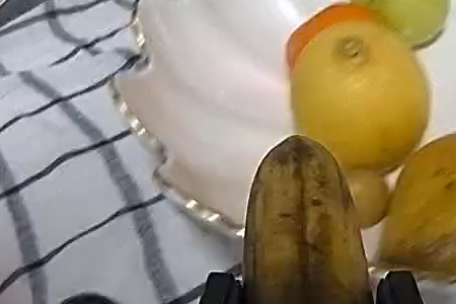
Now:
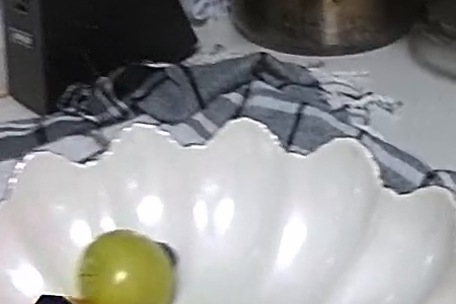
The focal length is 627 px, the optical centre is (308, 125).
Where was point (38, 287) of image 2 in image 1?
[300, 22]
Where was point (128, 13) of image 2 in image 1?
out of view
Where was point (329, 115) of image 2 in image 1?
out of view
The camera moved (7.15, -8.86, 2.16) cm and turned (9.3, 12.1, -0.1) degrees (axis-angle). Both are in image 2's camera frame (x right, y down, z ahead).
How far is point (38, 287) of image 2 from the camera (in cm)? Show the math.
Same point in image 1: (300, 22)
Lens distortion: too large to triangulate
Depth ≈ 30.8 cm
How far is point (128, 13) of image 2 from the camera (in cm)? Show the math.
Same point in image 1: out of view, so can't triangulate
Depth ≈ 51.6 cm
